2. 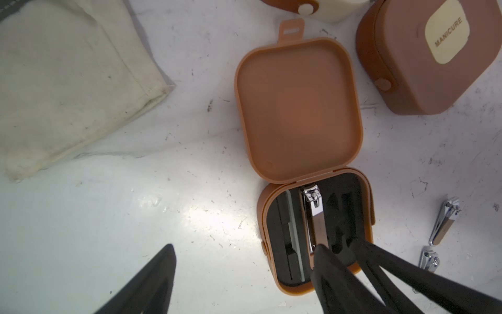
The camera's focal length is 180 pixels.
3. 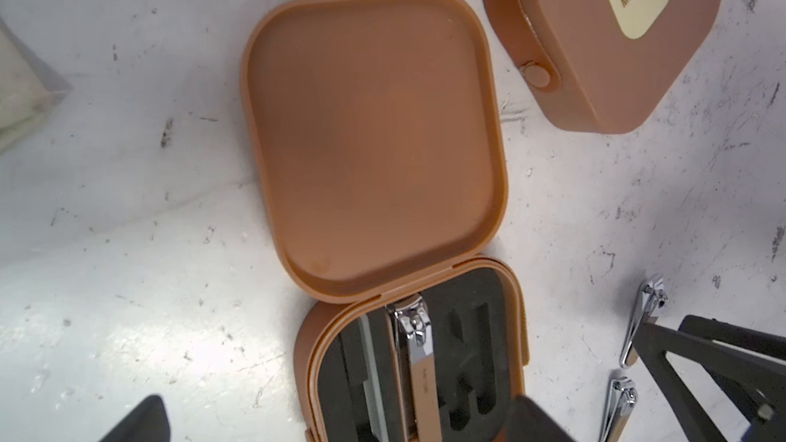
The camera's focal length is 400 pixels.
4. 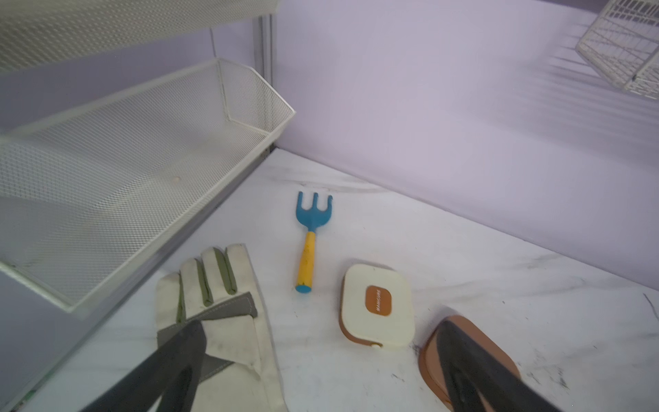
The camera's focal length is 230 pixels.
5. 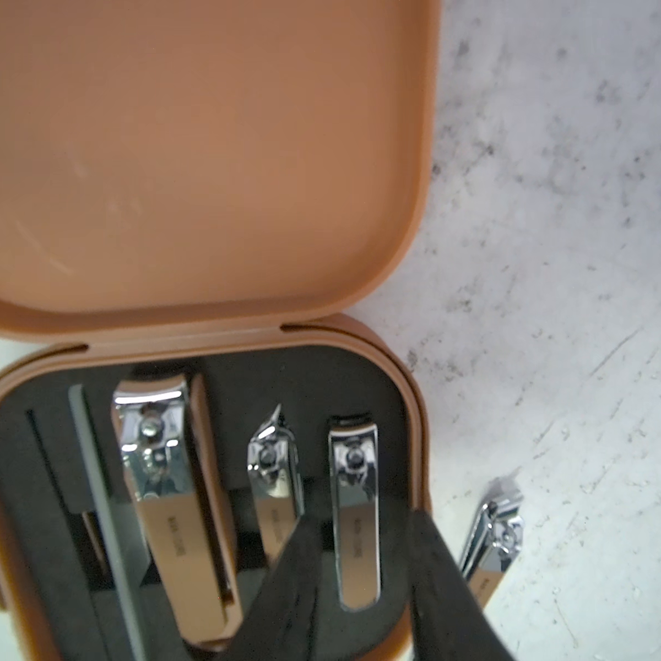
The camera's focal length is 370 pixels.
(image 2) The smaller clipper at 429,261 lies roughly 0.257 m from the fingertips.
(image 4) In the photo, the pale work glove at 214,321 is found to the left of the gripper.
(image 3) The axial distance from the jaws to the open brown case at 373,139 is 0.092 m.
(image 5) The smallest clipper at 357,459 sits 0.097 m from the camera.
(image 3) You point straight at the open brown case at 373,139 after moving 0.012 m to the right and 0.034 m up.
